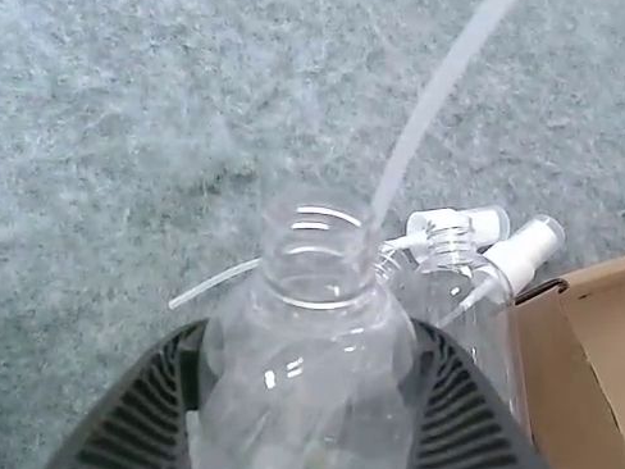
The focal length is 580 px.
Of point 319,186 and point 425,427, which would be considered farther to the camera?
point 319,186

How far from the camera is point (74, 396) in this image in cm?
19.8

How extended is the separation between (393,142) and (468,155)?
0.127 ft

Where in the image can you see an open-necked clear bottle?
(305, 356)

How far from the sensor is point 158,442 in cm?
9.4

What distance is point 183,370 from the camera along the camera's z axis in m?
0.112

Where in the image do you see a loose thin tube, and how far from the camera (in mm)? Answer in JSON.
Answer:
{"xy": [227, 274], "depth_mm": 224}

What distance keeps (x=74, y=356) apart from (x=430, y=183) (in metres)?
0.164

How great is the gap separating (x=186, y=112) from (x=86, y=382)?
11.4 centimetres

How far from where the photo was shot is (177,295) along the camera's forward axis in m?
0.217

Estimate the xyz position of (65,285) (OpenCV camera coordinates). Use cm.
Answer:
(-8.8, 1.8, 21.1)

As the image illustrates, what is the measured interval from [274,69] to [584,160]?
0.167m

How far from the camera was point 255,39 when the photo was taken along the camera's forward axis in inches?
10.62

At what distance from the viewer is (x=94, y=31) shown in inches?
9.88

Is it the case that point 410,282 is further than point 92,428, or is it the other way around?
point 410,282

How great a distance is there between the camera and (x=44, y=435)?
0.192 m

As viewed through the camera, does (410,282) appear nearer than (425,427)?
No

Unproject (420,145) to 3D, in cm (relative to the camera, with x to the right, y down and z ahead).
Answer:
(5.1, -4.2, 27.3)

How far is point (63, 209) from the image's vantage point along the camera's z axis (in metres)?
0.221
